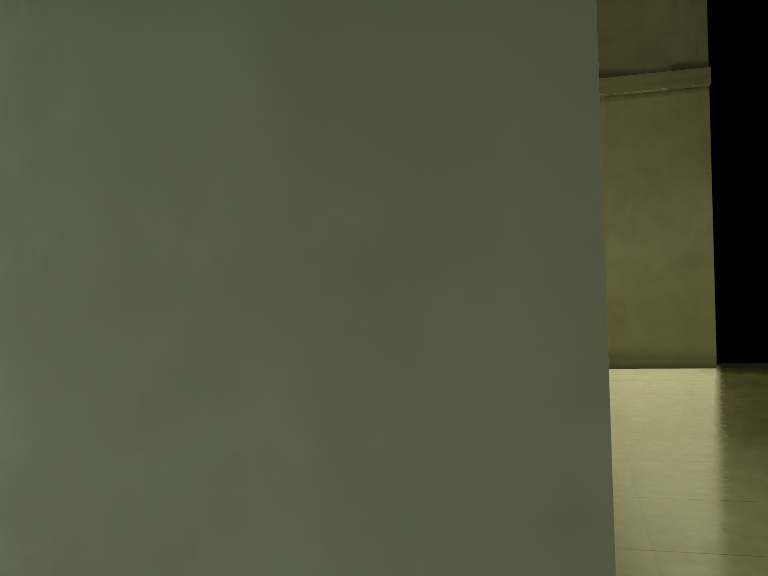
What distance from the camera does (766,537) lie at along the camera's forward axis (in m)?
2.791

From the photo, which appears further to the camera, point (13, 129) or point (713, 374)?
point (713, 374)

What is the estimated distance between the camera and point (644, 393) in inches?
219.88

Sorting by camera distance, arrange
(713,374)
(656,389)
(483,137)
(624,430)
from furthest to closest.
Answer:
(713,374)
(656,389)
(624,430)
(483,137)

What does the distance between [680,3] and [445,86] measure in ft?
22.822

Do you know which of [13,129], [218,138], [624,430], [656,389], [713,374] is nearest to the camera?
[218,138]

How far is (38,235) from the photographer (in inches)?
21.99

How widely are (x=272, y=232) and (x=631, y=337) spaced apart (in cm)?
665.8

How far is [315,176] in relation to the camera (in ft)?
1.638

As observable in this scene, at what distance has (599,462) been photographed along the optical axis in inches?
18.18

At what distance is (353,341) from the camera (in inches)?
19.64

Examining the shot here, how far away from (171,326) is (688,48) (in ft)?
22.756

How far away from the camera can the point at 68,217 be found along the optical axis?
55.1cm

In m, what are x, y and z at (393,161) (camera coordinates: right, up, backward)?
(0.006, 0.086, -0.485)

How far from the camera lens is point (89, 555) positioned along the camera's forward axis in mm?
563

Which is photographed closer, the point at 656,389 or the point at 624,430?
the point at 624,430

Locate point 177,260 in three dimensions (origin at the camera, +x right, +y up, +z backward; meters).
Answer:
(-0.153, 0.020, -0.530)

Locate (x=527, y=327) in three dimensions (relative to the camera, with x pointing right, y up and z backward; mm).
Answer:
(94, -26, -468)

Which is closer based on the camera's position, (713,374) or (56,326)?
(56,326)

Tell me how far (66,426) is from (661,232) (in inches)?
262.68

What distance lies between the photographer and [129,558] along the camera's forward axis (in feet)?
1.818

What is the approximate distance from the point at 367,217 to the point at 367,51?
112mm

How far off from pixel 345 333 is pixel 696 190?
6702 millimetres
